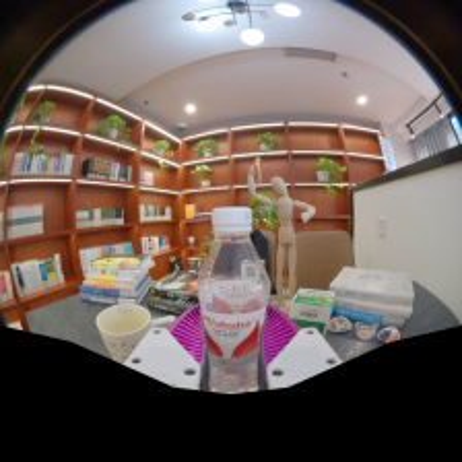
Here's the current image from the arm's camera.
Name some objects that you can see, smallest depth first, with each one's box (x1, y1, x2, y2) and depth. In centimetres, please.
1. white paper cup: [97, 303, 153, 363]; 22.1 cm
2. green and white box: [289, 289, 334, 334]; 29.5 cm
3. round badge: [328, 316, 353, 332]; 30.3 cm
4. wooden mannequin figure: [248, 165, 316, 311]; 37.2 cm
5. brown chair: [295, 231, 355, 291]; 90.8 cm
6. brown chair: [262, 229, 276, 287]; 103.9 cm
7. green potted plant: [95, 116, 132, 142]; 122.6 cm
8. green potted plant: [316, 157, 346, 196]; 187.7 cm
9. green potted plant: [258, 132, 278, 153]; 207.2 cm
10. green potted plant: [250, 192, 278, 231]; 213.6 cm
11. green potted plant: [194, 138, 219, 157]; 228.2 cm
12. green potted plant: [190, 165, 212, 188]; 235.6 cm
13. wooden bookshelf: [0, 82, 384, 322]; 238.4 cm

